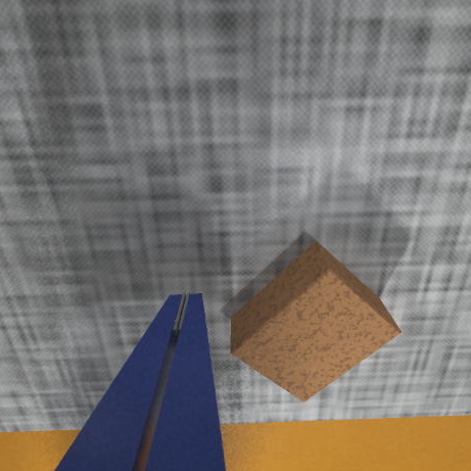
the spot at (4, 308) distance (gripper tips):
10.4 cm
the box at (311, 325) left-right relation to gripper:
Right
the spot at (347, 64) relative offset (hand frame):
7.0 cm to the right, then 10.2 cm up, then 2.3 cm forward
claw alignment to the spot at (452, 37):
11.0 cm to the right, then 11.2 cm up
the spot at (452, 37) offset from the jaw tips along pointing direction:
2.4 cm
